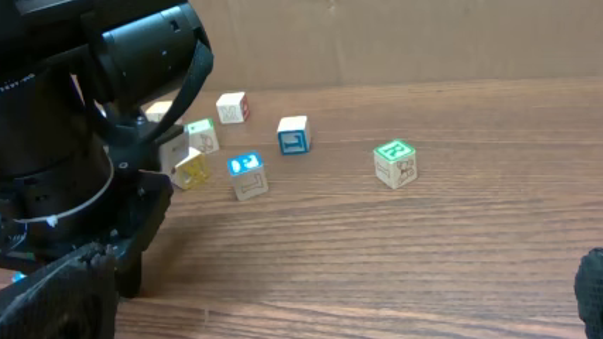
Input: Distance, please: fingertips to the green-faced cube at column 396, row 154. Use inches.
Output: 12.8
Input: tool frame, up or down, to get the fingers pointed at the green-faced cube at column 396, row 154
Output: down
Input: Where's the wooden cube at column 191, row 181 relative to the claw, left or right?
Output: left
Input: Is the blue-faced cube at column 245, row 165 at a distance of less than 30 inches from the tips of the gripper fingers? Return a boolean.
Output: True
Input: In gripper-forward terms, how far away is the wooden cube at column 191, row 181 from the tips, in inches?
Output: 12.4
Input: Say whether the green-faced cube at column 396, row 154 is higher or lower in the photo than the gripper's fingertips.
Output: Higher
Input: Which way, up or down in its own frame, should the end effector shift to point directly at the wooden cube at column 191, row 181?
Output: down
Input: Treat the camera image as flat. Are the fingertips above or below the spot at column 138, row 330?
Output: Above
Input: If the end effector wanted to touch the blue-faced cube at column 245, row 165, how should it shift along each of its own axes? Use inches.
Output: 4.3 left; 6.4 down; 11.7 forward
